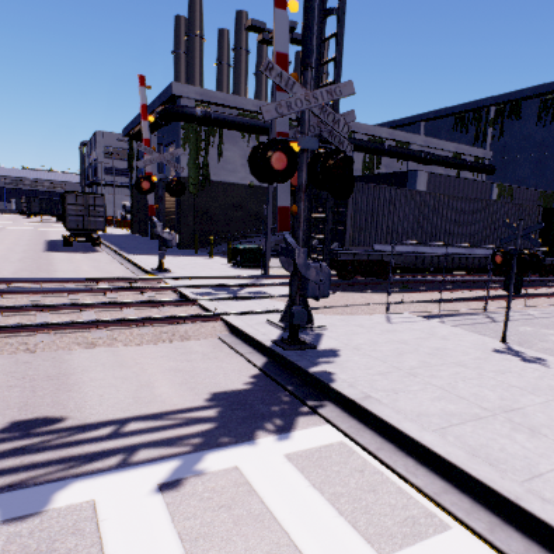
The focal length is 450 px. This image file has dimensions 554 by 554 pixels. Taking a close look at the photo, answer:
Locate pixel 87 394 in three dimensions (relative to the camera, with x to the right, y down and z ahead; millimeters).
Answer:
(-2730, 1756, 6852)

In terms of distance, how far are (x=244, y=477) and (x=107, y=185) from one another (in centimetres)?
8200

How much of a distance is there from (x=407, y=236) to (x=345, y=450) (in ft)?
49.9

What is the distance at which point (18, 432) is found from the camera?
5.65m

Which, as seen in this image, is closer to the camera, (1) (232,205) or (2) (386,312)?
(2) (386,312)

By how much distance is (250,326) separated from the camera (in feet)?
33.8

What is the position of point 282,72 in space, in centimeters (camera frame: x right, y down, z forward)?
(15, -344, 795)

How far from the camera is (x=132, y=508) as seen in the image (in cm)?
417

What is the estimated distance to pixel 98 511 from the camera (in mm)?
4136

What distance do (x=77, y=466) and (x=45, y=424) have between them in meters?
1.26

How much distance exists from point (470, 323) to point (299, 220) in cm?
707

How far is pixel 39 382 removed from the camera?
732cm

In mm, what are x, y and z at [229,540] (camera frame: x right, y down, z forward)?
(-394, 2244, 3719)

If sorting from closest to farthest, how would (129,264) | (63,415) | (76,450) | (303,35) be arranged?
(76,450) → (63,415) → (303,35) → (129,264)

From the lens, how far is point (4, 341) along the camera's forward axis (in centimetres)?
914

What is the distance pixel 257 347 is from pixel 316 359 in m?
1.65

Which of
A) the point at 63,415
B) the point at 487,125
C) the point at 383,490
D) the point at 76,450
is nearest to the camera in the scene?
the point at 383,490

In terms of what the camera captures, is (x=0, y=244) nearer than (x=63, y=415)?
No

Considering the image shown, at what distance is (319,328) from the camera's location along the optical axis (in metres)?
10.3

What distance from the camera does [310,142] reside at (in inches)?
326

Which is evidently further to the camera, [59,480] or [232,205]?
[232,205]

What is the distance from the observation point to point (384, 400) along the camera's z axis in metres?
6.16

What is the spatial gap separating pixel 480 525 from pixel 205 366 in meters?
5.52
